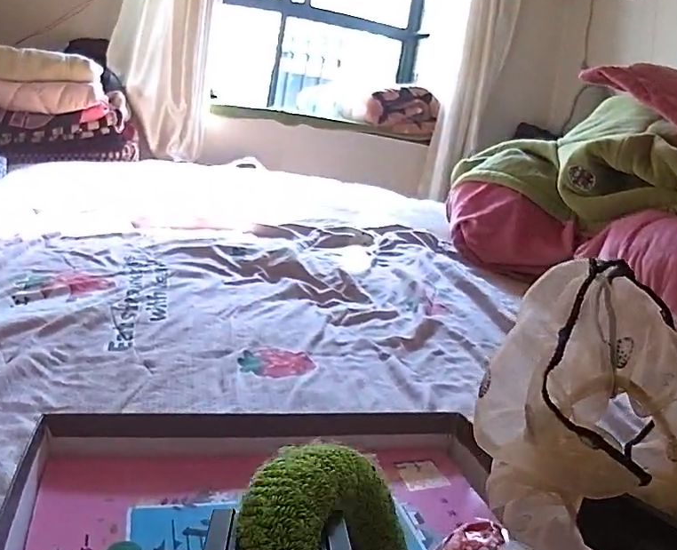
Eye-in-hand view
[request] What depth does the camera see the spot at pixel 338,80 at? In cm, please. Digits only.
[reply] 360.5
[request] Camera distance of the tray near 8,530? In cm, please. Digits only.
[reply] 21.7
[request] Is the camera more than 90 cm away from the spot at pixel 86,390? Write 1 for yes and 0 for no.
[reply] 0
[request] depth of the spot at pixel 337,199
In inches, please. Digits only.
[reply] 53.0
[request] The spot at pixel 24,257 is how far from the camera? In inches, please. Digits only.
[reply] 24.6
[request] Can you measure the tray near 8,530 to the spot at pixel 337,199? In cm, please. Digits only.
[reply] 118.3
